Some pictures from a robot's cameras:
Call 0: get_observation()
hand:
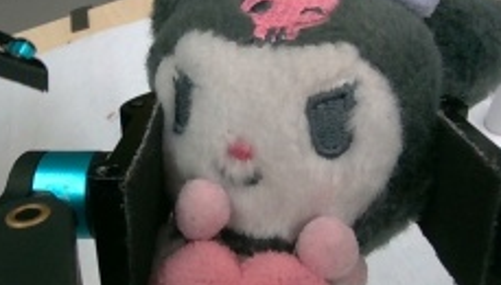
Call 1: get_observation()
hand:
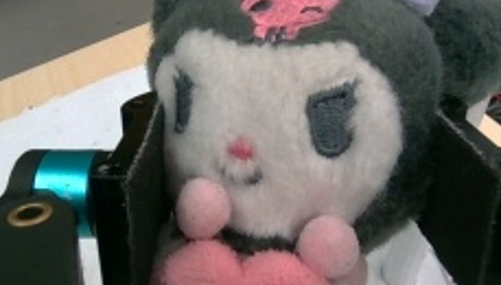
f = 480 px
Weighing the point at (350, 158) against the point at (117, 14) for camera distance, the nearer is the point at (350, 158).
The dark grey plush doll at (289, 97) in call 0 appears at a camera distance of seven centimetres.
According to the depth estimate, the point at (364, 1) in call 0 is eight centimetres from the camera.
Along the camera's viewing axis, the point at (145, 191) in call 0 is eight centimetres out.
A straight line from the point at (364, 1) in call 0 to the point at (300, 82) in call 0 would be two centimetres long.
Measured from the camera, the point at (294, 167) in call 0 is seven centimetres away.
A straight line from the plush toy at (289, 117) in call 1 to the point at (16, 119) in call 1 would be forty-one centimetres long.
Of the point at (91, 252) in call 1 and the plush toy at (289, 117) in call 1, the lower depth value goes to the plush toy at (289, 117) in call 1.
